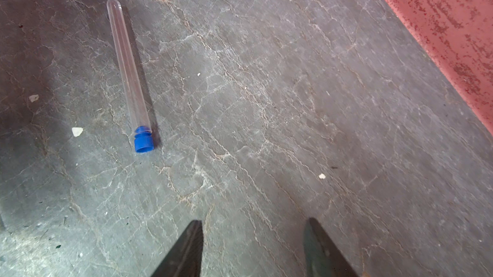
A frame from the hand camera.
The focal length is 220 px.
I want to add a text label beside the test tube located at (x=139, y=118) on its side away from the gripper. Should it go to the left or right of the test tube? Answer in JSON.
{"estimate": "left"}

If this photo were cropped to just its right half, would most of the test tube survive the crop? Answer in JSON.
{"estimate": "no"}

